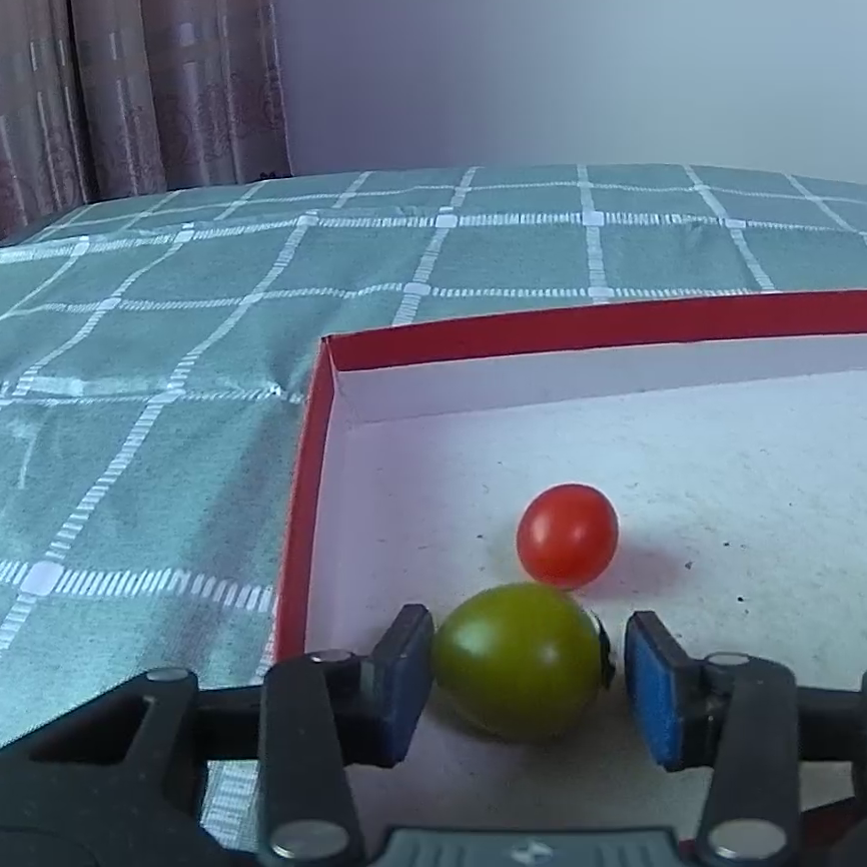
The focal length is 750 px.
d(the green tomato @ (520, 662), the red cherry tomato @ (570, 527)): 5cm.
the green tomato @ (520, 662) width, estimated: 3cm.
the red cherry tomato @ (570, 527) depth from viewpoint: 19cm.
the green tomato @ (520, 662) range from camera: 14cm.
